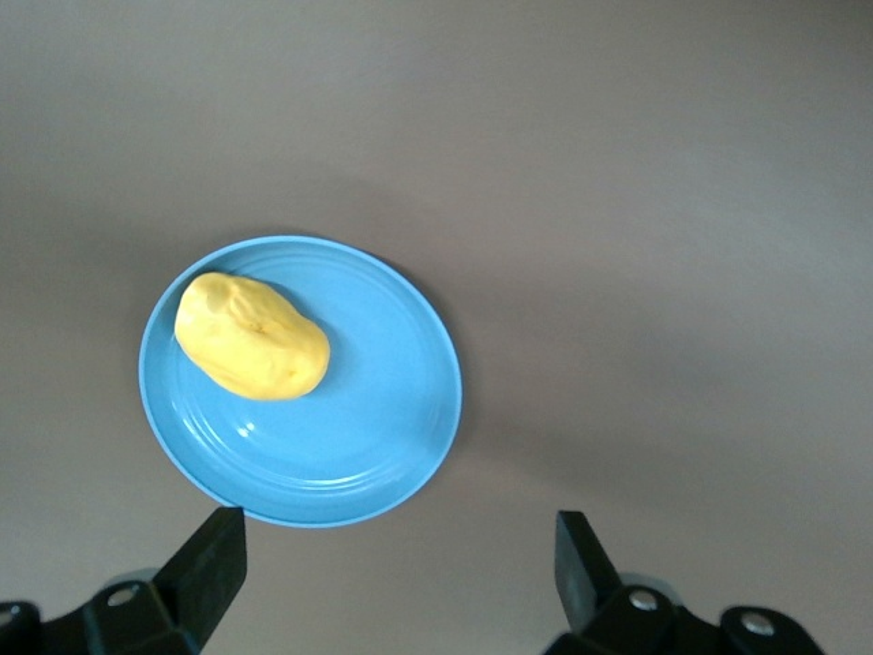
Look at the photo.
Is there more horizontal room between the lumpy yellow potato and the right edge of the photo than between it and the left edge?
Yes.
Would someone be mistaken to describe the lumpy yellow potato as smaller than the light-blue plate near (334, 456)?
No.
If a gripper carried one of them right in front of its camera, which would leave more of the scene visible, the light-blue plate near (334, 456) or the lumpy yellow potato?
The lumpy yellow potato.
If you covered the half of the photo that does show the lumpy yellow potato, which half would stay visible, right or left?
Right.
